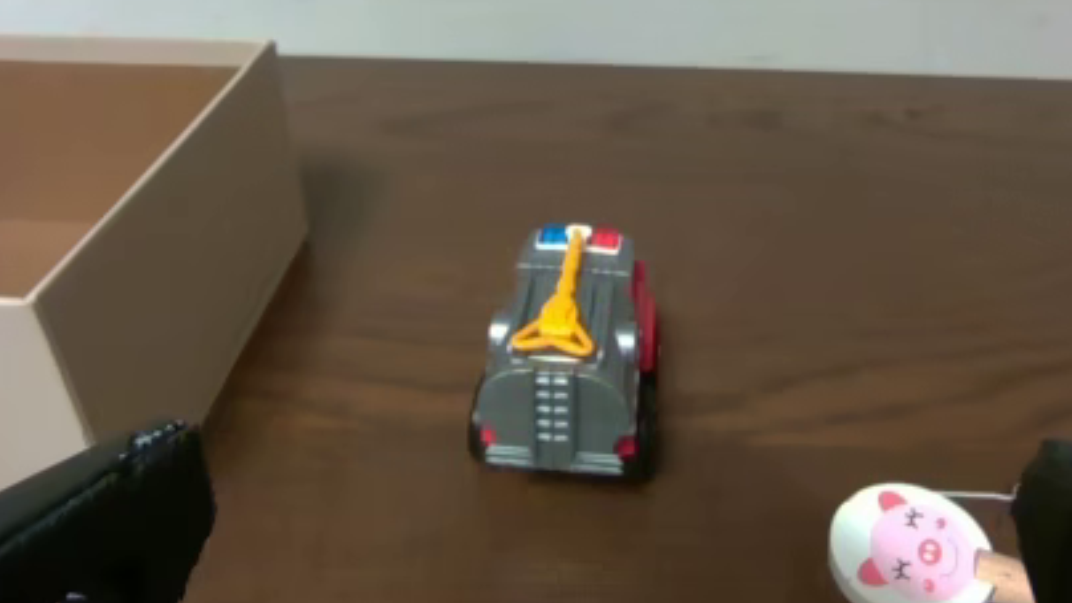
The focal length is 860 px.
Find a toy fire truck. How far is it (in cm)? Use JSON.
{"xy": [569, 386], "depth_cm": 27.7}
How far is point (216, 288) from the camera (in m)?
0.335
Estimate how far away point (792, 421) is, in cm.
32.9
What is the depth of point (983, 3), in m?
0.596
